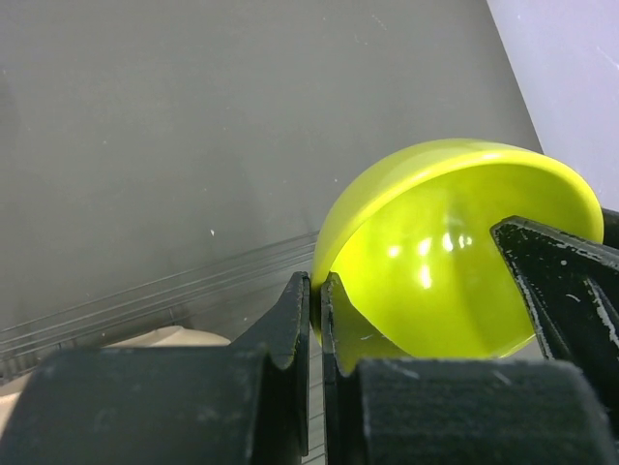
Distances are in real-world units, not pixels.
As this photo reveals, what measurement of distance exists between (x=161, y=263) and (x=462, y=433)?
43.4 cm

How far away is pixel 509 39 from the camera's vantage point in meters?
0.64

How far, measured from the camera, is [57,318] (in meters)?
0.39

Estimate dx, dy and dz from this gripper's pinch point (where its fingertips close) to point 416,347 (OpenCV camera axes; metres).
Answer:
(0.048, 0.035, 0.030)

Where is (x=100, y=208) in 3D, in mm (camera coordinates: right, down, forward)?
(-237, -27, 415)

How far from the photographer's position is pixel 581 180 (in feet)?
0.42

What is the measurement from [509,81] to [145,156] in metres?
0.55

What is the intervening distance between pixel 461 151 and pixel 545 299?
0.222ft

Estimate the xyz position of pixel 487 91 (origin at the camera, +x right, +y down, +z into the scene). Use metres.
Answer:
(0.267, -0.218, 0.577)

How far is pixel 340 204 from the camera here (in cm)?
13.5

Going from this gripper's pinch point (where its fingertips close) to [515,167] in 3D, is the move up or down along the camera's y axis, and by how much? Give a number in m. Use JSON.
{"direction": "up", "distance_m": 0.044}

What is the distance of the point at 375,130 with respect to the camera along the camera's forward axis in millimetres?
516

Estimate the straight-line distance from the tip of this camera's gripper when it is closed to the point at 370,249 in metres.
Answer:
0.04

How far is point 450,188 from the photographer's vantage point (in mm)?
175

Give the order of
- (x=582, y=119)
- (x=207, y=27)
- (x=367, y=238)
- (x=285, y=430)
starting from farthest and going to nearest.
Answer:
(x=582, y=119), (x=207, y=27), (x=367, y=238), (x=285, y=430)

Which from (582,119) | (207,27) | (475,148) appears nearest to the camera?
(475,148)

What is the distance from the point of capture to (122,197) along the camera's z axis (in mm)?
422

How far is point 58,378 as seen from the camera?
3.3 cm

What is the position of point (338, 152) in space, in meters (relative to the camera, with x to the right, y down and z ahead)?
(0.031, -0.106, 0.497)

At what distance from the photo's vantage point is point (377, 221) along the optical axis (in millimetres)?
180

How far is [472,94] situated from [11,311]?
647 mm

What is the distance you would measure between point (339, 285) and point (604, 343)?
8.9 centimetres

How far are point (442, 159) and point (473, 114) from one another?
0.51 meters

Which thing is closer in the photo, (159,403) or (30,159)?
(159,403)

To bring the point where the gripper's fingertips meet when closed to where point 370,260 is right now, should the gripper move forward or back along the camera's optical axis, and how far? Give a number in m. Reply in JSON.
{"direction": "forward", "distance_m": 0.036}

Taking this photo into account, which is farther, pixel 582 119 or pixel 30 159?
pixel 582 119
